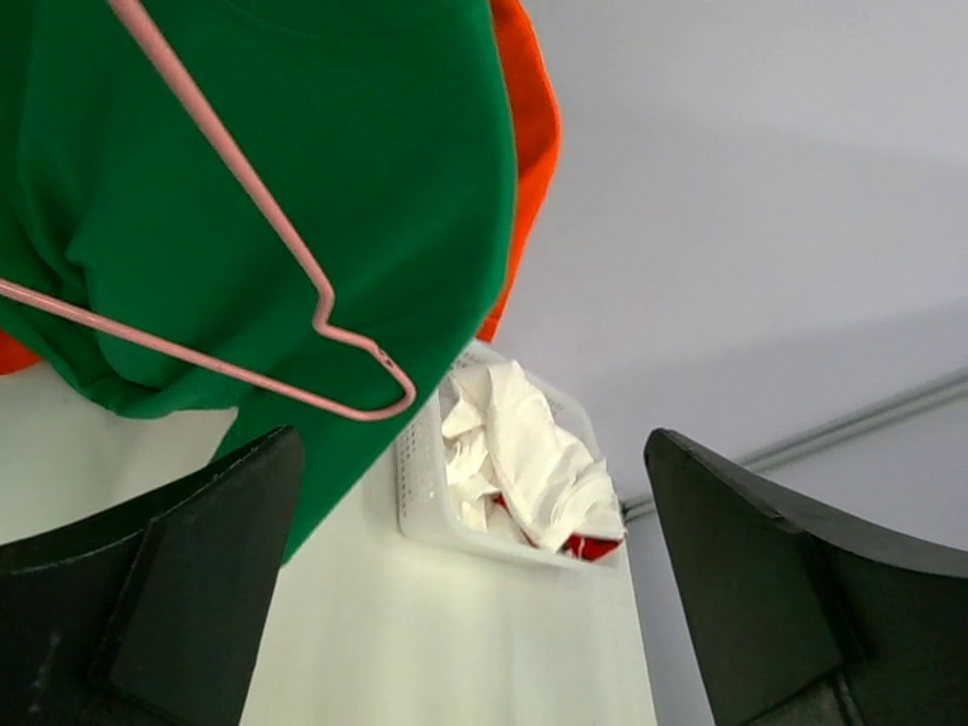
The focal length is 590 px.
Operator: Side offset from my fingertips to the green t-shirt located at (303,182)?
Robot: Left 7.3 centimeters.
